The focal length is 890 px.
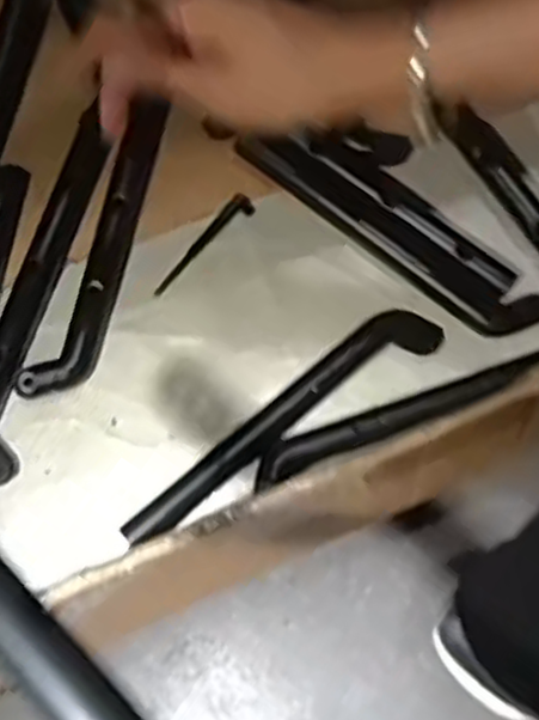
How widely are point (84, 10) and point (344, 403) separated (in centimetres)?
34.1

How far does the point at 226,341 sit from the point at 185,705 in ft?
0.972

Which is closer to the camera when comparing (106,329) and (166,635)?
(106,329)

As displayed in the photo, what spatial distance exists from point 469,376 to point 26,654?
1.341 feet

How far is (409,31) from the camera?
36.2 centimetres

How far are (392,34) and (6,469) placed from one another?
1.243 ft

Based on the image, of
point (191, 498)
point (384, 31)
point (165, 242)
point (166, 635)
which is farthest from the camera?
point (166, 635)

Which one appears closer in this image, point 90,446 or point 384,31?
point 384,31

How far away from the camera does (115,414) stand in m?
0.602

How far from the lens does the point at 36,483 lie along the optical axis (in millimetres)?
590

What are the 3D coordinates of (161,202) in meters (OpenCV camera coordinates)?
(-0.078, -0.114, 0.644)

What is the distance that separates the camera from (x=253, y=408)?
59.8 centimetres

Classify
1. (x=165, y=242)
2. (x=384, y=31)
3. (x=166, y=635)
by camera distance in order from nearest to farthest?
(x=384, y=31) < (x=165, y=242) < (x=166, y=635)

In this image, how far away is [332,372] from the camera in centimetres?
60.2

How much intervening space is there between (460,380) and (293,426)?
121 millimetres

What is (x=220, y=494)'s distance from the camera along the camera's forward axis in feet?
1.912

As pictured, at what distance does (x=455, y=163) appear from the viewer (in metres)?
0.636

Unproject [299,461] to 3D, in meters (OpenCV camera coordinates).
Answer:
(0.020, 0.066, 0.581)

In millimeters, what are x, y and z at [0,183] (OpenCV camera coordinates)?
(-189, -124, 628)

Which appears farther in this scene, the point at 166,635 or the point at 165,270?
the point at 166,635

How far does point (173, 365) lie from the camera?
2.003 ft

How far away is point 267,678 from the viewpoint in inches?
27.49

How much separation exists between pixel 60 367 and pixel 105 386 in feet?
0.109
